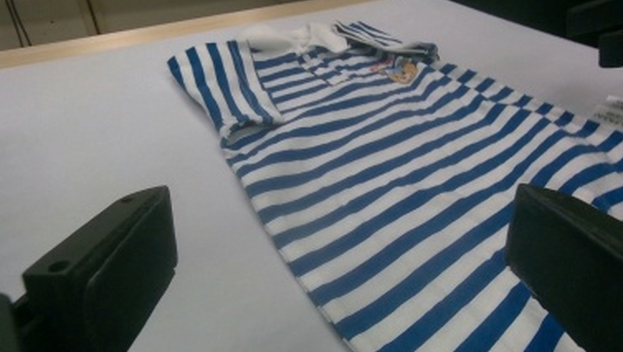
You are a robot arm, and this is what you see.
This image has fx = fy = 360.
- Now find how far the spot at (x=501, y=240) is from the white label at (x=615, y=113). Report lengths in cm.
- It comes to 23.2cm.
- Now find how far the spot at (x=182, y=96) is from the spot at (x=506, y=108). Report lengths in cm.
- It comes to 27.8cm.
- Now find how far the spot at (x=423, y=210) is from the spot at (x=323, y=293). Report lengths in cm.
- It comes to 8.6cm.
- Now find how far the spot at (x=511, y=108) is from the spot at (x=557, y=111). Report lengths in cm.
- It comes to 4.6cm.
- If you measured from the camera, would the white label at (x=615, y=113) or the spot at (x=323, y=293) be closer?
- That would be the spot at (x=323, y=293).
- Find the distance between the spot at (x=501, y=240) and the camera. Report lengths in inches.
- It's about 8.2in away.
